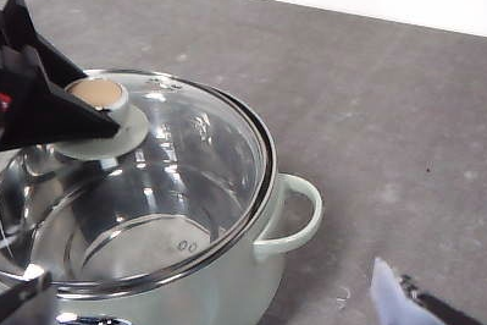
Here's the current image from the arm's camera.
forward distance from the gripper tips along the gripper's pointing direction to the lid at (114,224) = 33.7cm
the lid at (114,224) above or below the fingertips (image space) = above
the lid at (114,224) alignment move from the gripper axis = left 9.5cm / down 14.7cm
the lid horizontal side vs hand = left
